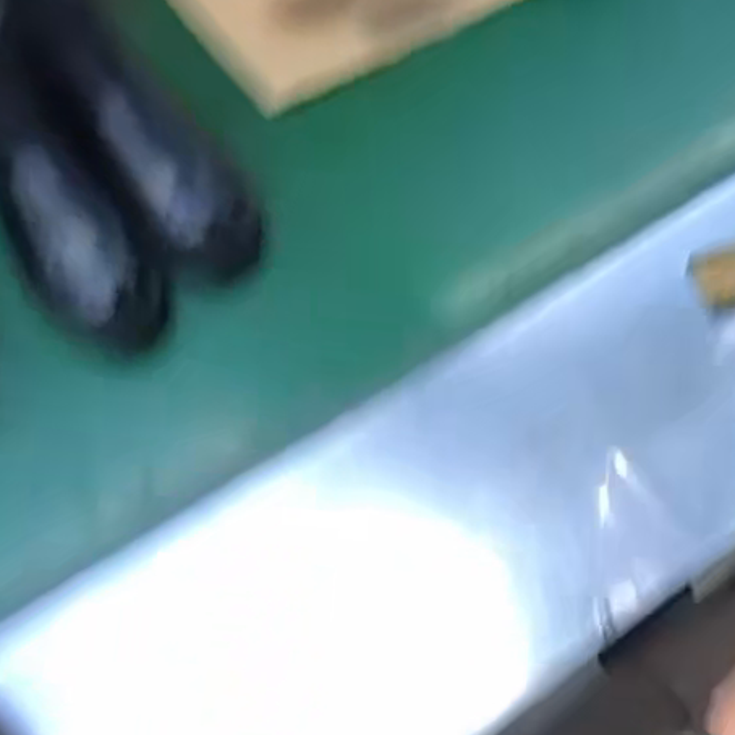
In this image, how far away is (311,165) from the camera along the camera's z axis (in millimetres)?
963

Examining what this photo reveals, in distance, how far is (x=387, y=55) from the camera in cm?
99.0

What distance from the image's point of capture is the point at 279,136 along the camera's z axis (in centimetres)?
95.2

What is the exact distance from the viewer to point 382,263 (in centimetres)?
103.6

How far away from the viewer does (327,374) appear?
102.7cm

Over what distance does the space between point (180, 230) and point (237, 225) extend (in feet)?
0.182

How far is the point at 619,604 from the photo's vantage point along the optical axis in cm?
63.3

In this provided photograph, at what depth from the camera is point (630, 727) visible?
1269 mm

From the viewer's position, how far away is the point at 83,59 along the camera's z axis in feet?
2.805

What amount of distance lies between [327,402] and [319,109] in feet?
0.870

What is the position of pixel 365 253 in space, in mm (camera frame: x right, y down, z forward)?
(1, -105, 1023)

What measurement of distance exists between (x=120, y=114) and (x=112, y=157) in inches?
1.44

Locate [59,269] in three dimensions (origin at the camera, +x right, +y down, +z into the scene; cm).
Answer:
(-21.8, -6.7, 82.3)

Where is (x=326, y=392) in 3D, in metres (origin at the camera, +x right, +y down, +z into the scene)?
(-0.036, 0.026, 1.032)

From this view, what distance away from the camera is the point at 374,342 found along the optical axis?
1.047 m

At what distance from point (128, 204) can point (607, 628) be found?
0.479 metres
